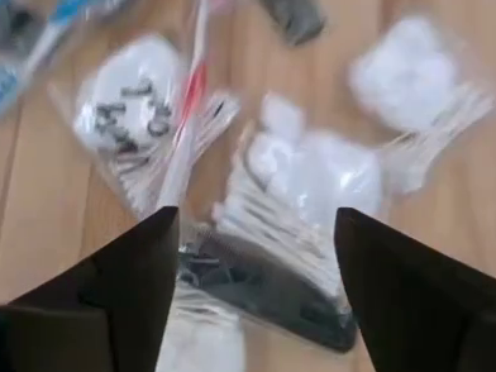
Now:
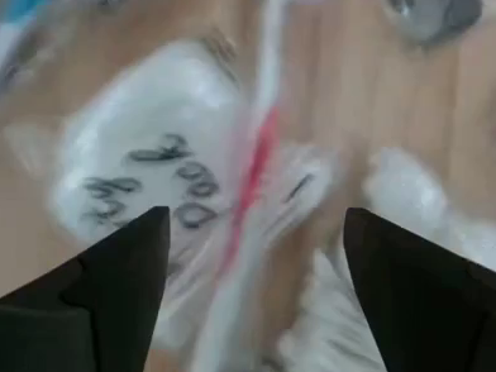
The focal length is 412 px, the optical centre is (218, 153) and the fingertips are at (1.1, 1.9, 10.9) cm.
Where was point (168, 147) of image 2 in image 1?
[143, 86]
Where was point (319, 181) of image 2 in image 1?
[231, 106]
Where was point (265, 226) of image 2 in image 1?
[200, 131]
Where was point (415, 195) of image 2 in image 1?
[287, 114]
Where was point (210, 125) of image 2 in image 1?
[168, 76]
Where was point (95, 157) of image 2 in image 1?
[101, 93]
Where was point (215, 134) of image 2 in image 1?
[171, 81]
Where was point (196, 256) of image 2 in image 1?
[160, 153]
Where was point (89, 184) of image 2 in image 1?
[97, 106]
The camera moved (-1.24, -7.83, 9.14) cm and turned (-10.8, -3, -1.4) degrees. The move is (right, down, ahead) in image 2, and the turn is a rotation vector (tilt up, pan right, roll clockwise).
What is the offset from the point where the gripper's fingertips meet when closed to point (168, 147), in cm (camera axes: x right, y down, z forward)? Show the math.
Same point in image 1: (143, 86)
Lens distortion: small
With the camera's turn undone = (143, 86) rotated by (10.8, 3, 1.4) degrees = (165, 2)
Shift in y = 2 - 147 = -145 px
Pixels from centre = 2 - 153 = -151 px
Depth = (focal length * move down - pixels from centre * move ahead) / shift = (412 * (-7.83) - (-151) * 9.14) / (-145) = (-3225.96 - (-1380.14)) / (-145) = -1845.82 / (-145) = 12.7 cm
Right of the camera = (x - centre x) * depth / focal length = (168 - 218) * 12.7 / 412 = -1.5 cm
Down from the camera = (y - centre y) * depth / focal length = (147 - 153) * 12.7 / 412 = -0.2 cm
From the fingertips = (right, down, depth) - fingertips = (-1.5, -0.2, 12.7) - (1.1, 1.9, 10.9) = (-2.6, -2.1, 1.8) cm
Would the fingertips close on that exact spot? no
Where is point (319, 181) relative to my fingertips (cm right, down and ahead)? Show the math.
Same point in image 1: (231, 106)
Lens distortion: small
With the camera's turn undone = (231, 106) rotated by (10.8, 3, 1.4) degrees = (256, 25)
Shift in y = 25 - 181 = -156 px
Pixels from centre = 25 - 153 = -128 px
Depth = (focal length * move down - pixels from centre * move ahead) / shift = (412 * (-7.83) - (-128) * 9.14) / (-156) = (-3225.96 - (-1169.92)) / (-156) = -2056.04 / (-156) = 13.2 cm
Right of the camera = (x - centre x) * depth / focal length = (319 - 218) * 13.2 / 412 = 3.2 cm
Down from the camera = (y - centre y) * depth / focal length = (181 - 153) * 13.2 / 412 = 0.9 cm
From the fingertips = (right, down, depth) - fingertips = (3.2, 0.9, 13.2) - (1.1, 1.9, 10.9) = (2.1, -1.0, 2.3) cm
Would the fingertips close on that exact spot? no
